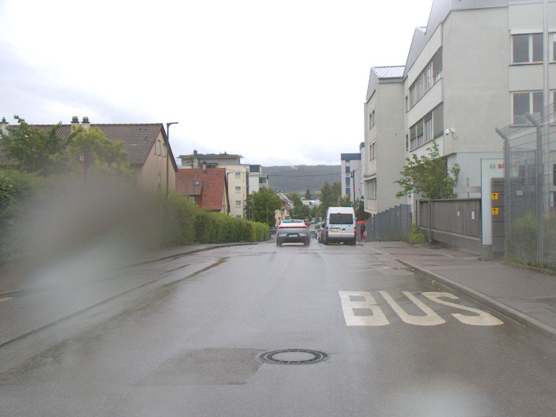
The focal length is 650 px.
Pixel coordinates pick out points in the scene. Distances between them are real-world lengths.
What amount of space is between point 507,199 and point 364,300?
26.0ft

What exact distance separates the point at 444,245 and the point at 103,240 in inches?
691

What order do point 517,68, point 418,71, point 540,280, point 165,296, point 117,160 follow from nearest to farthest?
point 165,296
point 540,280
point 117,160
point 517,68
point 418,71

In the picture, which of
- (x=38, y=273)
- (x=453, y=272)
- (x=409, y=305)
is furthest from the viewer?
(x=38, y=273)

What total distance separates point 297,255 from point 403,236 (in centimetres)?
630

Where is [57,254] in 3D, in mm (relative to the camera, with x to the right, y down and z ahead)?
(-6427, 1283, 19501)

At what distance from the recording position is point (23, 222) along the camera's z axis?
57.4ft

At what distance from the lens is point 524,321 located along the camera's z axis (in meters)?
8.80

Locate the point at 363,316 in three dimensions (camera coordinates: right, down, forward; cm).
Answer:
(129, 155, 972)

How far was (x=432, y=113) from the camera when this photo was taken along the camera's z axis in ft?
147

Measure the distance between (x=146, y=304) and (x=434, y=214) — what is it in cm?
2575

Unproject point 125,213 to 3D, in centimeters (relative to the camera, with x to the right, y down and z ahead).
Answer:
(-600, 20, 2605)

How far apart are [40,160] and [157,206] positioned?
6374mm

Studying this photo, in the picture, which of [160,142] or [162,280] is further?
[160,142]

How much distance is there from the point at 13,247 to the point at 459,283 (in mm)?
11060

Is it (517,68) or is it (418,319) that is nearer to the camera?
(418,319)

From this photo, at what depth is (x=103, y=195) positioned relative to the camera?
23578mm

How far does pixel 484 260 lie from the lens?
20.3m

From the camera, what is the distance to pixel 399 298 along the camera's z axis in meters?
11.7

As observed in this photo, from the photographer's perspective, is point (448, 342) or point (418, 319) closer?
point (448, 342)

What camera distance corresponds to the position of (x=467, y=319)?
914cm

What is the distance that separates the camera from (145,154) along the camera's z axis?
47.0 meters

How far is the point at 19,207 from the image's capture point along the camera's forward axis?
17004 millimetres
